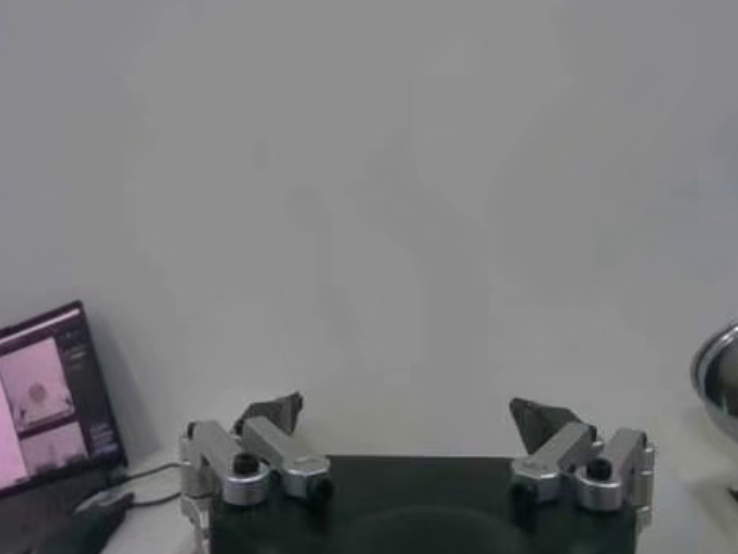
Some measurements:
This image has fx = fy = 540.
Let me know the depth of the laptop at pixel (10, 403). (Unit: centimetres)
The depth is 85.5 centimetres.

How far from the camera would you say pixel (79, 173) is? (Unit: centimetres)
It's roughly 83.1 centimetres from the lens.

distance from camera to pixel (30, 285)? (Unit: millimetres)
Looks like 873 millimetres.

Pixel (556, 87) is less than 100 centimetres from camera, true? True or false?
True.

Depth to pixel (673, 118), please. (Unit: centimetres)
I'd say 62.3 centimetres.

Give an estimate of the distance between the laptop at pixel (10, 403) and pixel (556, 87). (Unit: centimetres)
92.6 centimetres or so.

